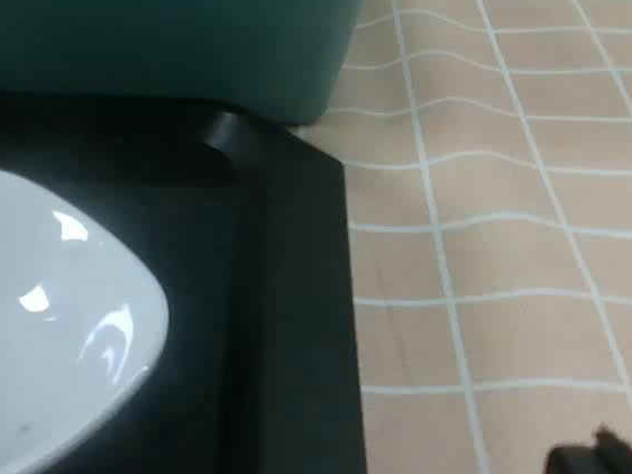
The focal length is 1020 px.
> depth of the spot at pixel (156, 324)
27 cm
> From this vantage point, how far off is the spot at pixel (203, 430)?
29 cm
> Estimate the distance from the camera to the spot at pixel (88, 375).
27 cm
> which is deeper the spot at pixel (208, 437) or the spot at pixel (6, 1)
the spot at pixel (6, 1)
